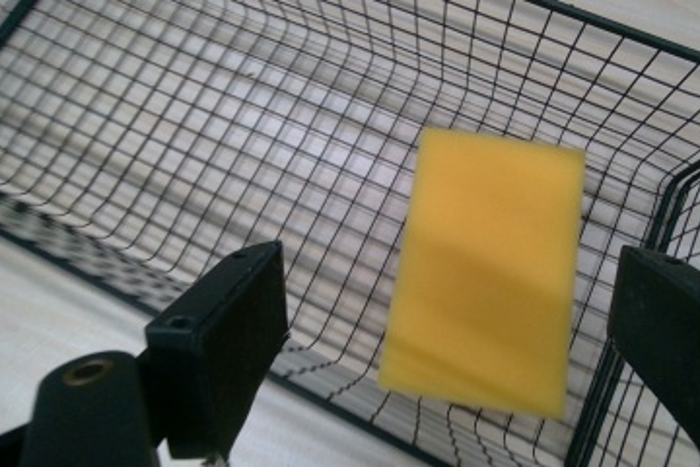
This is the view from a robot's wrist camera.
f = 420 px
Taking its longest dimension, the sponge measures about 0.104 m.
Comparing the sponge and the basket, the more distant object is the basket.
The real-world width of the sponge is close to 0.066 m.
